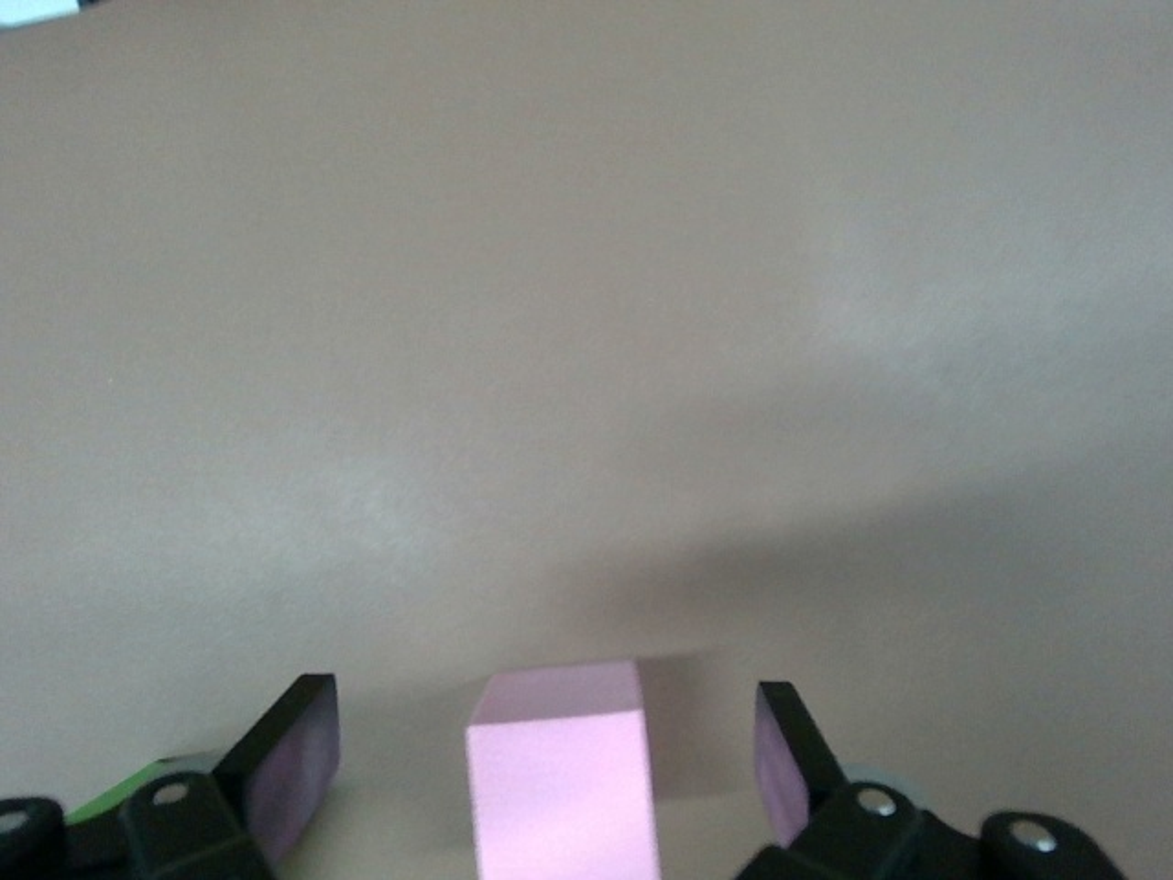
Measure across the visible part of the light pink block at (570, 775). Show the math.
True size ≈ 6.0 cm
Opposite edges: (470, 784), (651, 769)
Size in pixels = √((651 - 470)² + (784 - 769)²) = 182 px
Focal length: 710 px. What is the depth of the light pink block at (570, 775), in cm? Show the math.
Depth = focal length · true size / size in pixels = 710 · 6.0 / 182 = 23.4 cm
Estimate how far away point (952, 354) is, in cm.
29.5
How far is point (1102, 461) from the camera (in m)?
0.292
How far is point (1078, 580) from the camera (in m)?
0.291
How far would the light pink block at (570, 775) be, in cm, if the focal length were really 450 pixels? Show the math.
Depth = focal length · true size / size in pixels = 450 · 6.0 / 182 = 14.8 cm
